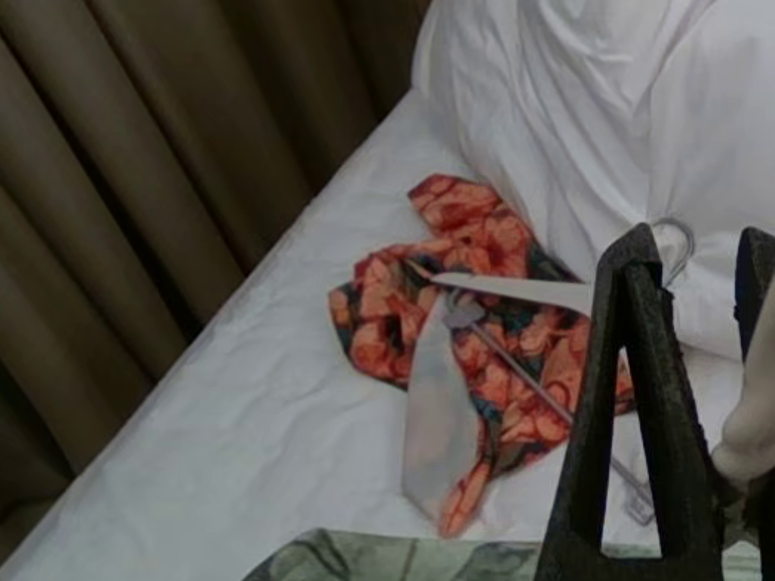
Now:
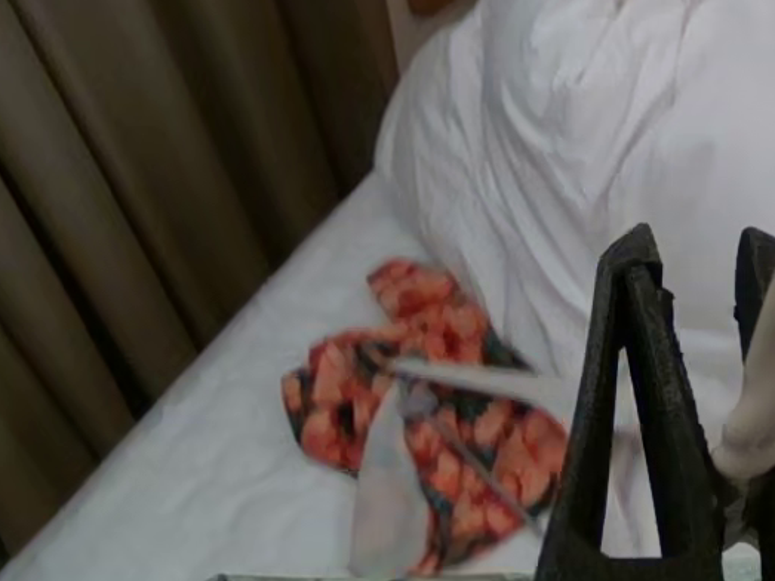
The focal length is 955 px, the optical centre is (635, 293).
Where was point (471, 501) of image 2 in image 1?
[521, 410]
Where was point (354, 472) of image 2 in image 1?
[404, 383]
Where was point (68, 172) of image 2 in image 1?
[110, 101]
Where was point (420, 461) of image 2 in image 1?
[468, 372]
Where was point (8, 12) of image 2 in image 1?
out of view
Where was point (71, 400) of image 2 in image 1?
[127, 328]
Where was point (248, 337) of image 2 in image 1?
[294, 256]
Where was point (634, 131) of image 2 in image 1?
[676, 30]
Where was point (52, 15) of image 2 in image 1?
out of view
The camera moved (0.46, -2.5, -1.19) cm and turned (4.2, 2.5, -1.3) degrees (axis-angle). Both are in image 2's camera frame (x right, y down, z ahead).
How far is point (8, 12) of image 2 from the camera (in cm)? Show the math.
Match in image 1: out of view, so can't triangulate
Depth ≈ 150.0 cm
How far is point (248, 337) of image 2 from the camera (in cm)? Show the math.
Match in image 1: (294, 256)
Lens distortion: small
Corrected for the turn = (294, 256) rotated by (-4.2, -2.5, 1.3) degrees = (247, 318)
Disparity in y = 318 − 337 = -19 px
Pixels from centre = 318 − 293 = 25 px
Depth = (focal length × move down − pixels from centre × move ahead) ÷ disparity = (955 × (-2.5) − 25 × (-1.19)) ÷ (-19) = (-2387.5 − (-29.75)) ÷ (-19) = -2357.75 ÷ (-19) = 124.1 cm
